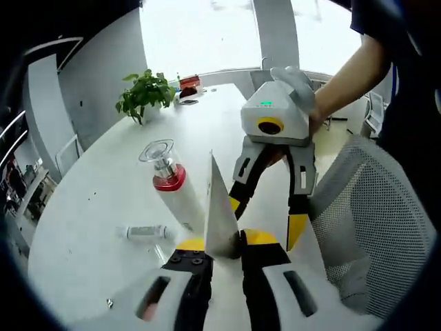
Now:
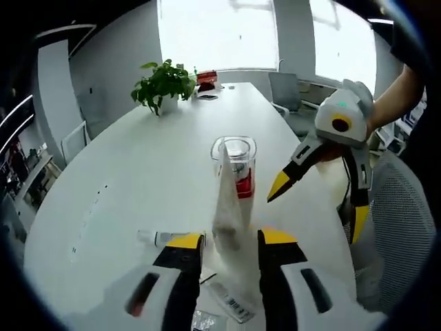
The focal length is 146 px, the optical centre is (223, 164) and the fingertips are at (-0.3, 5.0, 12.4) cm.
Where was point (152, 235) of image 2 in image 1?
[125, 230]
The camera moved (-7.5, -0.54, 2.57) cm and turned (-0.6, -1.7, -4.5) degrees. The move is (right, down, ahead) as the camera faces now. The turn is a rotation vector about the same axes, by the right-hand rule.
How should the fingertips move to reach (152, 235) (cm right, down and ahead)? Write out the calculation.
Match in image 1: (125, 230)
Lens distortion: too large to triangulate
Depth by eye ≈ 19.9 cm
Right of the camera ≈ -11.7 cm
Down from the camera ≈ 11.6 cm
From the fingertips = (right, down, depth) - fingertips = (-11.7, 11.6, 19.9) - (-0.3, 5.0, 12.4) = (-11.4, 6.6, 7.5) cm
Between the fingers? no
